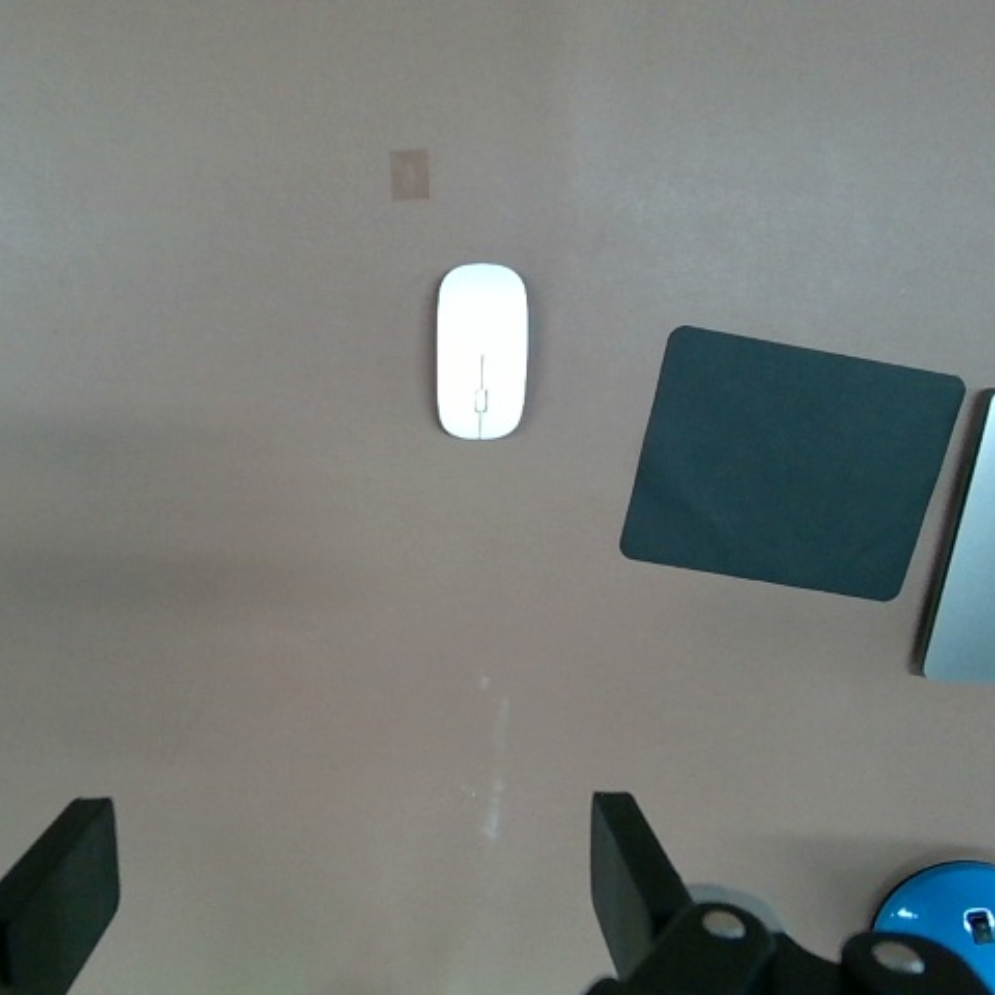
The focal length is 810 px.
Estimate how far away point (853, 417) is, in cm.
54.2
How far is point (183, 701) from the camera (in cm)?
58.8
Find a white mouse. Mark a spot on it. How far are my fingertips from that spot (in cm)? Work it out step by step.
Where the fingertips would meet: at (358, 810), depth: about 16.4 cm
White mouse: at (481, 295), depth: about 51.1 cm
Ahead = object depth - fingertip depth = 51.1 - 16.4 = 34.7 cm
Right of the fingertips: about 5.7 cm
Down from the fingertips: about -19.7 cm
Distance = sqrt(ahead^2 + right^2 + down^2) = sqrt(34.7^2 + 5.7^2 + (-19.7)^2) = 40.3 cm
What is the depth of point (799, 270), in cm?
52.0
